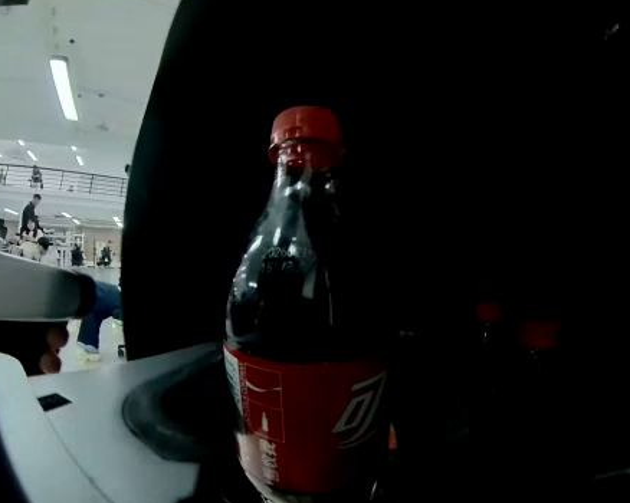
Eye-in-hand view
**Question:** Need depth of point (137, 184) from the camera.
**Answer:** 145mm.

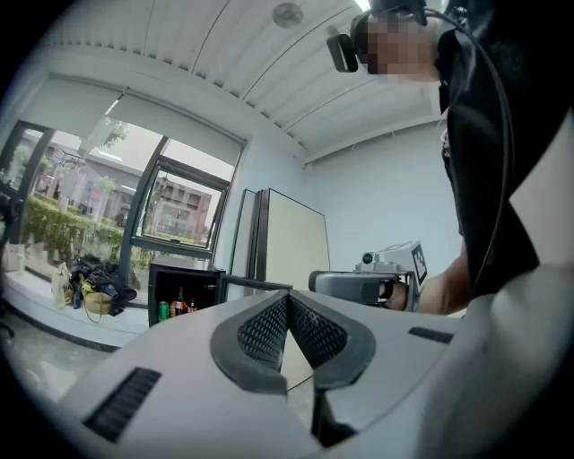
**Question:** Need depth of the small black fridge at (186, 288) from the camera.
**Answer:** 673mm.

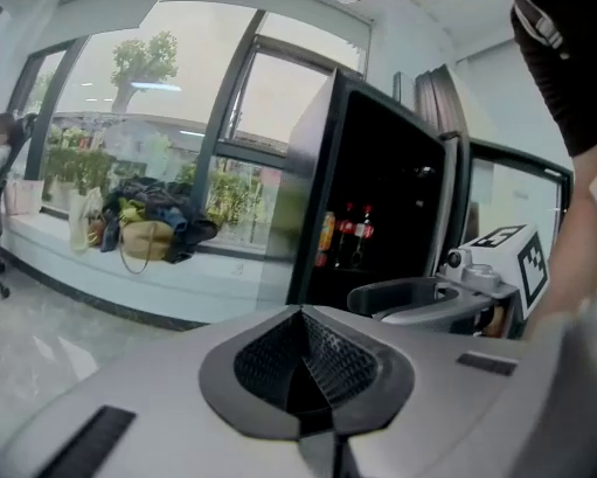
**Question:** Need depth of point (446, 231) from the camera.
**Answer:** 368mm.

